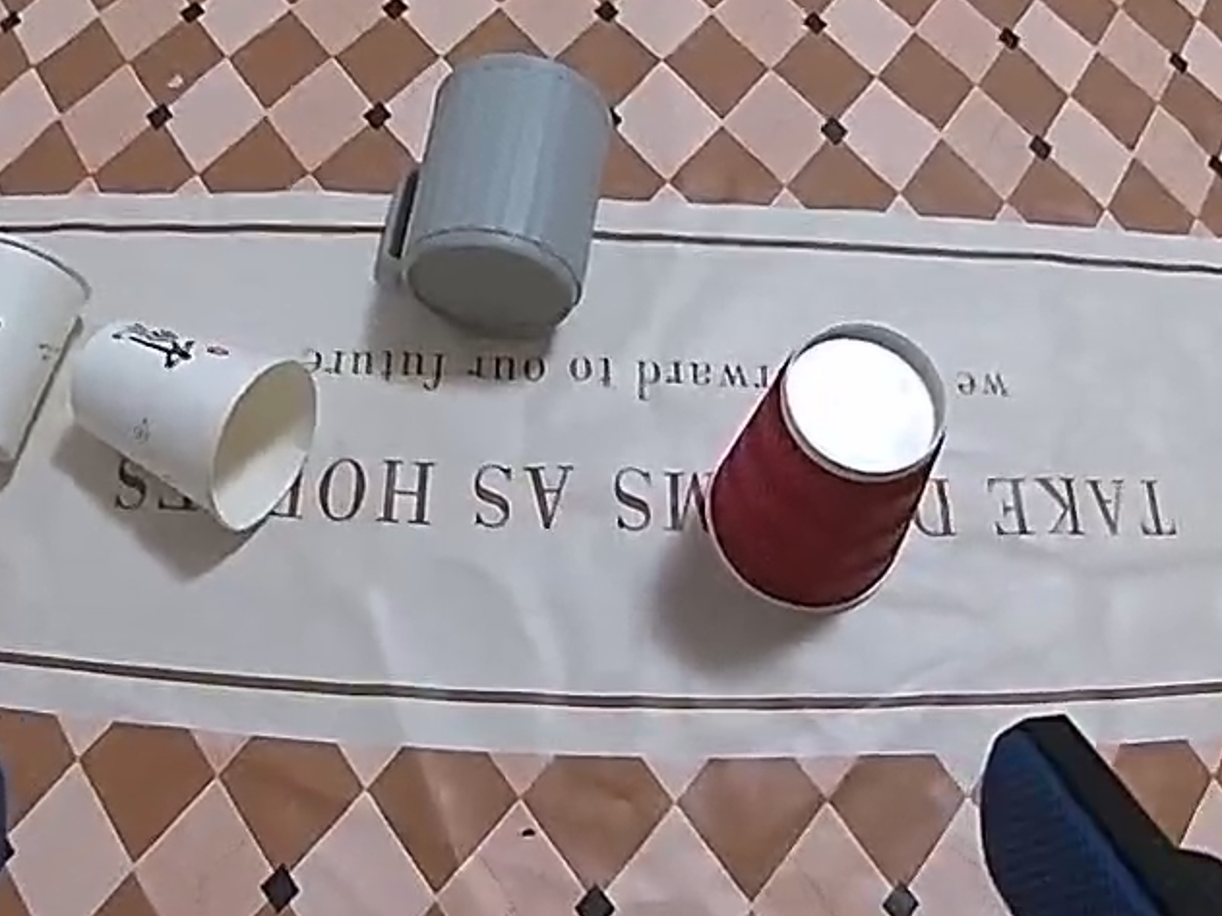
<question>If y counts upward from the bottom of the image, does max(y of the grey cup at pixel <502, 217>, y of the red cup at pixel <822, 494>) equal the y of the grey cup at pixel <502, 217>?</question>
<answer>Yes.</answer>
<question>To wedge a folded napkin into the gap between the grey cup at pixel <502, 217> and the red cup at pixel <822, 494>, which side of the grey cup at pixel <502, 217> should it go against, from the camera's view: left or right?</question>
<answer>Right.</answer>
<question>With x increasing rightward in the image, would sorting the list [the grey cup at pixel <502, 217>, the red cup at pixel <822, 494>] by descending x leave it unchanged?</question>
<answer>No.</answer>
<question>If a printer prints this photo starting from its top edge, which of the grey cup at pixel <502, 217> or the red cup at pixel <822, 494> gets printed first?</question>
<answer>The grey cup.</answer>
